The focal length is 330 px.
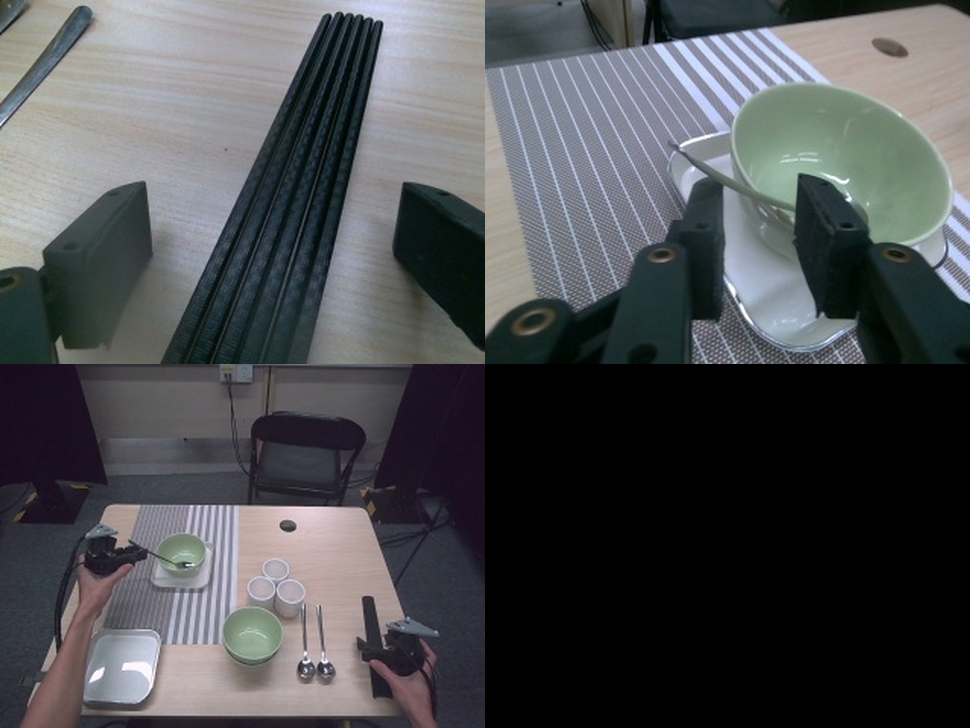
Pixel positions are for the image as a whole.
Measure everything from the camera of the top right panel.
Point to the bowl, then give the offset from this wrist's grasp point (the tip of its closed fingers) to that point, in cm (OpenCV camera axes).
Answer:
[863, 144], offset (8.2, -3.3, 11.0)

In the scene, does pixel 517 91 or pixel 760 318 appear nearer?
pixel 760 318

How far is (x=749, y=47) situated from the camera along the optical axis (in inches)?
14.65

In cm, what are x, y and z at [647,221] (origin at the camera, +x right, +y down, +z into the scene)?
(-5.1, 2.5, 21.1)

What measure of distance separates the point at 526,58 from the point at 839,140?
59.85 inches

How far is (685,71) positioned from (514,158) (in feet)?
0.559

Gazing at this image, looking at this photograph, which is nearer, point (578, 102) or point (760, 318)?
point (760, 318)

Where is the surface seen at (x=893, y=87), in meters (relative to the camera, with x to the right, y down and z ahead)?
(0.185, -0.106, 0.363)

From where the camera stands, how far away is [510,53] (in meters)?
1.350

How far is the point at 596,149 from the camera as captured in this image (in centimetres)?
24.3

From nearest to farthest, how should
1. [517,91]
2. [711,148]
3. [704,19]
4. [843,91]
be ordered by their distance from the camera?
[843,91] < [711,148] < [517,91] < [704,19]

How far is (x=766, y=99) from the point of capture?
7.93 inches

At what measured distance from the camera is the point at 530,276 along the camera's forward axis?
0.178m

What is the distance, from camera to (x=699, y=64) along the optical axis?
336 millimetres

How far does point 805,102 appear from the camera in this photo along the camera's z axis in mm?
218

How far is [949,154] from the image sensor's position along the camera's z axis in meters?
0.302

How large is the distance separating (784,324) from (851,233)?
127 millimetres

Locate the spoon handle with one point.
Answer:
(724, 178)

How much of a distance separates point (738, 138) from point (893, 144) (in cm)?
10.6
